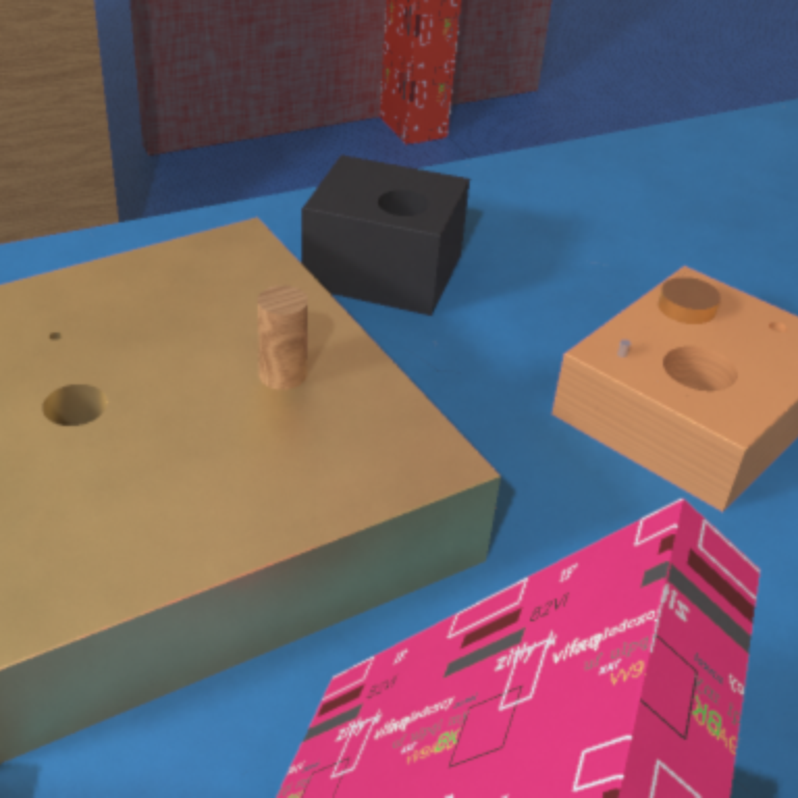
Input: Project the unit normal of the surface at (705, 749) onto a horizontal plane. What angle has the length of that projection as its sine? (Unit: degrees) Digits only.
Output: 36
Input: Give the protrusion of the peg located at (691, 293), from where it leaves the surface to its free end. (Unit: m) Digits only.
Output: 0.008
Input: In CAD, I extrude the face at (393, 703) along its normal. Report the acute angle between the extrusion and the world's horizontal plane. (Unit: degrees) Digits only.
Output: 36
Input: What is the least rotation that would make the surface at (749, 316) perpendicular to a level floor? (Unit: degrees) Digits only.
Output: 90
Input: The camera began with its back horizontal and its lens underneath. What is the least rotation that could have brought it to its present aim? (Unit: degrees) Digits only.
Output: 50
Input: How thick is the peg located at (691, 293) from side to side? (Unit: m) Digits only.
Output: 0.024
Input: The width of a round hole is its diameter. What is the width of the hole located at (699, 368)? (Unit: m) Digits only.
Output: 0.029
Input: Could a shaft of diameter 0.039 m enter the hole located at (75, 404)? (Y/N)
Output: N
